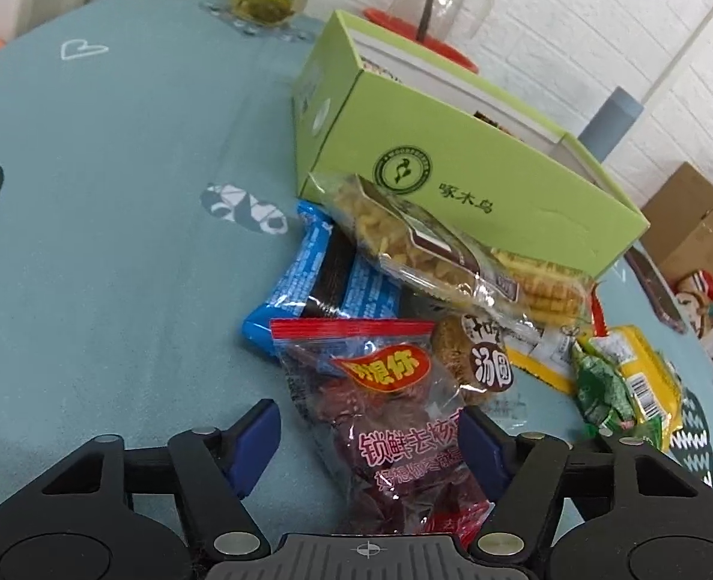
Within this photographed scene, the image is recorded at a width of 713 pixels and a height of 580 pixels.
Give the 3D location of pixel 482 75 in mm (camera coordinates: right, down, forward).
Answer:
(221, -385, 714)

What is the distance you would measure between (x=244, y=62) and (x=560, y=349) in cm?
37.6

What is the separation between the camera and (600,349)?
0.954 ft

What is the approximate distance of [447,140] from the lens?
0.254 meters

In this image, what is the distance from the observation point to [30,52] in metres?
0.255

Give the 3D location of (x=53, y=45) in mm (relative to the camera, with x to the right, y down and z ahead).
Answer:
(-260, -211, 274)

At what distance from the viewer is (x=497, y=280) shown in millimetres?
206

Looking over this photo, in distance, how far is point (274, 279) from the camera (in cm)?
21.9

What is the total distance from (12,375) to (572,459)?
0.586 ft

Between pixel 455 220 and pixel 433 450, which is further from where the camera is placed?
pixel 455 220

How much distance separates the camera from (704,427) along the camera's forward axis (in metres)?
0.351

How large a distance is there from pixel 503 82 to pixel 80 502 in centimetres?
84.0

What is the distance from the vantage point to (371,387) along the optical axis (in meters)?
0.165

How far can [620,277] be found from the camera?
1.578 ft

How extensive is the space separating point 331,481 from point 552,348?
0.567 ft

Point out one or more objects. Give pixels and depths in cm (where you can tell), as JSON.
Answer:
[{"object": "clear noodle-snack packet", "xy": [413, 238]}, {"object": "open green box", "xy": [485, 171], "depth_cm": 27.5}, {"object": "blue packet", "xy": [322, 280], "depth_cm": 19.7}, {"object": "yellow packet", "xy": [641, 387], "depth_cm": 27.0}]

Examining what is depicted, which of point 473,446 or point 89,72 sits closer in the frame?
point 473,446

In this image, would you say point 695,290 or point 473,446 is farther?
point 695,290
